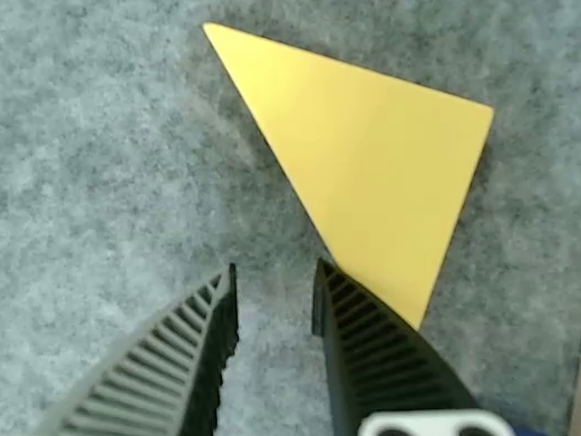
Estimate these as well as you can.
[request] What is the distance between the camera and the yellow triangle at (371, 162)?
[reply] around 0.118m
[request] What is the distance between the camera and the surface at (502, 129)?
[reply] around 0.128m
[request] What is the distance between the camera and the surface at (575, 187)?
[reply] around 0.131m
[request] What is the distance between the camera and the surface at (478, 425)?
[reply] around 0.077m
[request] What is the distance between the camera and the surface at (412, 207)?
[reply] around 0.122m
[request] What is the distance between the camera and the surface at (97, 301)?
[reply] around 0.131m
